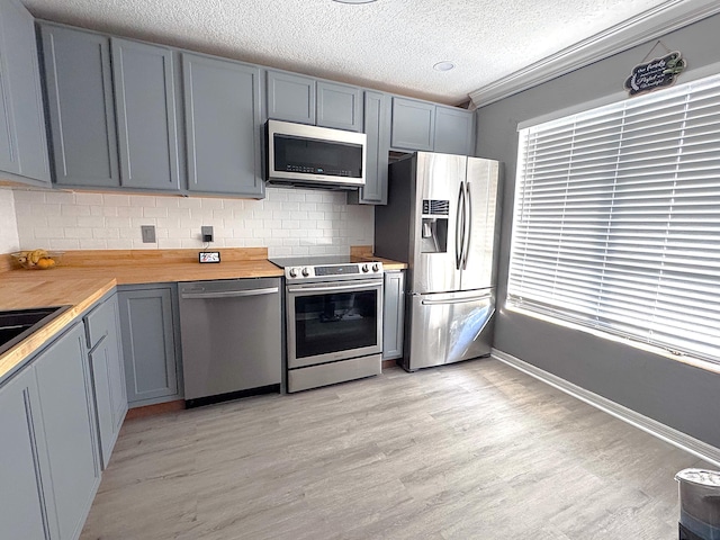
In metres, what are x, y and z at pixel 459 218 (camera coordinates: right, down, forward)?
(0.86, -0.44, 2.91)

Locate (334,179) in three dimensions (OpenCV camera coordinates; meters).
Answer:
(-0.20, -0.73, 2.72)

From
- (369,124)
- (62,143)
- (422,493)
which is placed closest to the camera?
(422,493)

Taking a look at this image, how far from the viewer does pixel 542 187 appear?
2824mm

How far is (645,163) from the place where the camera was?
215cm

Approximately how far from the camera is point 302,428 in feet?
7.13

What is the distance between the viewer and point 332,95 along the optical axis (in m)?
2.73

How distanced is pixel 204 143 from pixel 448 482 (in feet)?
8.59

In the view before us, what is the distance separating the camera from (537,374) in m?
2.92

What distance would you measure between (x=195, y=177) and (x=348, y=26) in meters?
1.43

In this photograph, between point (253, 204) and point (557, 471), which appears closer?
point (557, 471)

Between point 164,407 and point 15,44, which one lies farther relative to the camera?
point 164,407

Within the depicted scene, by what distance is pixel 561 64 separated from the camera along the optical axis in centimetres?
253

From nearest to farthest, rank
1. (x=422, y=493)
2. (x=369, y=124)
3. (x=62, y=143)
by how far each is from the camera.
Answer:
1. (x=422, y=493)
2. (x=62, y=143)
3. (x=369, y=124)

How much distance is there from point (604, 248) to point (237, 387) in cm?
280

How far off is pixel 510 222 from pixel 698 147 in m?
1.32

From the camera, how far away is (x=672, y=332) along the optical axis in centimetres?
207

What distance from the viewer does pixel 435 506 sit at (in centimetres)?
159

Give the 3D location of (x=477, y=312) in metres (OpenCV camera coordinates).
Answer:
(1.11, 0.40, 3.17)

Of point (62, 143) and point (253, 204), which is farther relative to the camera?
point (253, 204)

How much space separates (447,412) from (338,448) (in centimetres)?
85

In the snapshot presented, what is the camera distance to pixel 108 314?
1.87 meters

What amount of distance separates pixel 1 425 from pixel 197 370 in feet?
4.74
